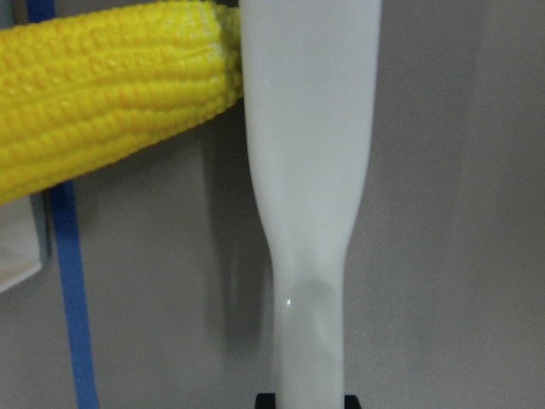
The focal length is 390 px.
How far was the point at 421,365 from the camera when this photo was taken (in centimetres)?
21.1

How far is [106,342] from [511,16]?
23.3 centimetres

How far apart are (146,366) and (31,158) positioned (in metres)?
0.122

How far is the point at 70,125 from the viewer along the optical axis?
12.3cm

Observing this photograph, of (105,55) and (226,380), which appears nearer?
(105,55)

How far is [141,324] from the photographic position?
19.0 cm

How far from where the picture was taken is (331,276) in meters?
0.129

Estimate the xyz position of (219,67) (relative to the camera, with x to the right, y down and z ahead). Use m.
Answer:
(-0.018, -0.046, 0.134)

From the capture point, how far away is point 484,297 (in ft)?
0.661

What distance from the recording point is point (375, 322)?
7.89 inches

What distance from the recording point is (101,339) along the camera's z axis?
7.49 inches

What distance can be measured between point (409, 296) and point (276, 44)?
0.461ft

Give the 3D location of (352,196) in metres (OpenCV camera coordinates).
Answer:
(0.026, -0.002, 0.129)

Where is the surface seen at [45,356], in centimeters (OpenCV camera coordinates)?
(-11.1, 7.4, 19.0)

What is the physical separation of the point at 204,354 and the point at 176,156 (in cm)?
10.1

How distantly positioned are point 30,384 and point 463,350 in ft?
0.731

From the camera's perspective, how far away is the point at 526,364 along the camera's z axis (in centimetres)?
21.6

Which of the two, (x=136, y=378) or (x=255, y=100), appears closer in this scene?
(x=255, y=100)

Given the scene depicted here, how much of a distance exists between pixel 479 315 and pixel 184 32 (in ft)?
0.634

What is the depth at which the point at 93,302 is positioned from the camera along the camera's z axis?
18.4 centimetres

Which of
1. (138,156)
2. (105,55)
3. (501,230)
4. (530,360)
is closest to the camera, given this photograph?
(105,55)

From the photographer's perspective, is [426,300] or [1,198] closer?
[1,198]

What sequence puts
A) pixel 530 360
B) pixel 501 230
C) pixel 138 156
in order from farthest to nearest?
pixel 530 360, pixel 501 230, pixel 138 156
